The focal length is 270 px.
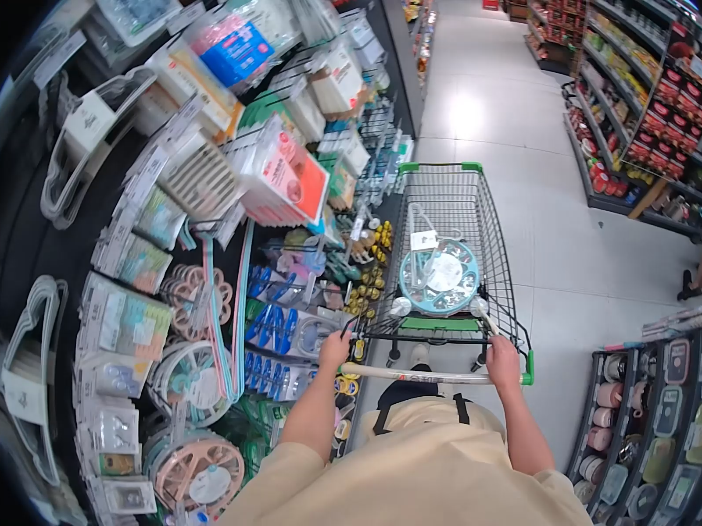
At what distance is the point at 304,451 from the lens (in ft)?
1.044

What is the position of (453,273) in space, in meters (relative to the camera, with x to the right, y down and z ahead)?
(0.435, 0.042, 1.087)

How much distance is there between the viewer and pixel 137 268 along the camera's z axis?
0.460m

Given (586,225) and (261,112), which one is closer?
(261,112)

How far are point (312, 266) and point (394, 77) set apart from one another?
1.335 metres

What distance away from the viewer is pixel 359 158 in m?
1.170

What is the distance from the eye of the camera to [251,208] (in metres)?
0.808

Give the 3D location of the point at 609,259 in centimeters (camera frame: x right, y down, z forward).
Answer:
(179.1, -4.4, 122.7)

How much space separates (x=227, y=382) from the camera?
677 mm

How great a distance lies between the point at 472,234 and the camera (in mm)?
1180

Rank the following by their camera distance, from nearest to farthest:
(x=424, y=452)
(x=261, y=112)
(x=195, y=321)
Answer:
(x=424, y=452) → (x=195, y=321) → (x=261, y=112)

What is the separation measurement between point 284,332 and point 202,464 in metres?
0.547

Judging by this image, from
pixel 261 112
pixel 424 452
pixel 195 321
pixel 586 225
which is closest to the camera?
pixel 424 452

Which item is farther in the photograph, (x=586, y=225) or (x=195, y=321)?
(x=586, y=225)

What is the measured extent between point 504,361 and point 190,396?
2.757 feet

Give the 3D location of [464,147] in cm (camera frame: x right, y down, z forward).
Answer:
(92.2, -96.9, 194.8)

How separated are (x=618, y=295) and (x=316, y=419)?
6.612ft

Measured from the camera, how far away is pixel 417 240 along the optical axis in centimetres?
119.7

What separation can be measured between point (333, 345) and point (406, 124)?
67.42 inches

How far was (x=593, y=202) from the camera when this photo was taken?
1.356 meters

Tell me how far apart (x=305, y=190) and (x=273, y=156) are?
0.150 meters

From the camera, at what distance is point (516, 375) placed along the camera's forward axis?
1.567 ft
